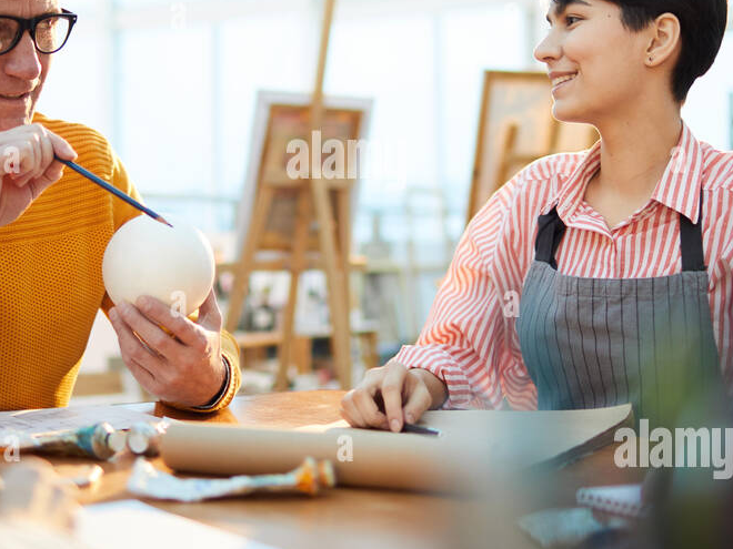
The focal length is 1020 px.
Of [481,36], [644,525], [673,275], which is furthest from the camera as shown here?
[481,36]

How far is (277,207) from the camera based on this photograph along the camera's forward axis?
432 centimetres

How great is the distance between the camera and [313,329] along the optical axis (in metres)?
6.92

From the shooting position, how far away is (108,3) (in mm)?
9770

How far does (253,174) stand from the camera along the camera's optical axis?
4.20 meters

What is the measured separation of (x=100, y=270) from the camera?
67.6 inches

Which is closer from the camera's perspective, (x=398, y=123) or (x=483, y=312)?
(x=483, y=312)

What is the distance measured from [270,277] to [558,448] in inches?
258

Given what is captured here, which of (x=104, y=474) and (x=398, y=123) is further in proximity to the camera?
(x=398, y=123)

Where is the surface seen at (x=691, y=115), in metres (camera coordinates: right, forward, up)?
(2.34, 7.35, 1.15)

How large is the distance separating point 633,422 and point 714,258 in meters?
0.67

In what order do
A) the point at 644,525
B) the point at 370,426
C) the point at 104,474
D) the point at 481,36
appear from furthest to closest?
1. the point at 481,36
2. the point at 370,426
3. the point at 104,474
4. the point at 644,525

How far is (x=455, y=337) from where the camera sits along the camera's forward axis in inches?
62.1

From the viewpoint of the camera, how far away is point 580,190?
173cm

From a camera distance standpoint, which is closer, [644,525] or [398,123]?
[644,525]

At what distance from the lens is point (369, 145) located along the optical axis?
194 inches

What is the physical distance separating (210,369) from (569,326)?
541 millimetres

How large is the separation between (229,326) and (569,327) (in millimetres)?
2781

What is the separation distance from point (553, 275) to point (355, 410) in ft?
1.61

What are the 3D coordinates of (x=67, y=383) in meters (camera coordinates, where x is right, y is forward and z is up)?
(-0.50, 1.69, -0.18)

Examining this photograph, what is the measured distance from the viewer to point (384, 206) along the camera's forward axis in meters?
8.81

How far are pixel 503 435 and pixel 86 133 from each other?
3.53ft

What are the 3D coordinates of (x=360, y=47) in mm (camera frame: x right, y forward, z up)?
(-57, 9219, 2085)
